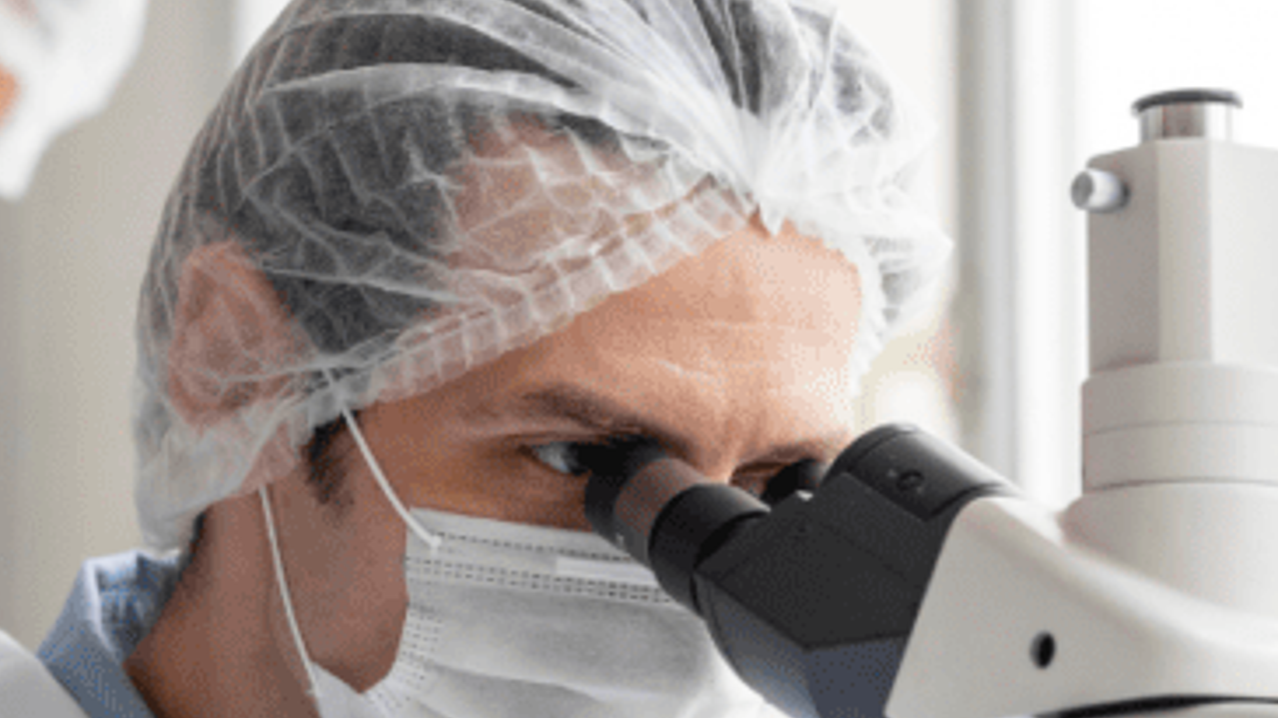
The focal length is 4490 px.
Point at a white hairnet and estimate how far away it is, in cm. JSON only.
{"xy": [502, 166], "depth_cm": 130.3}
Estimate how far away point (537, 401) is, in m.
1.30
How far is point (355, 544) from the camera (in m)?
1.34
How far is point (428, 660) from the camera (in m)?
1.31
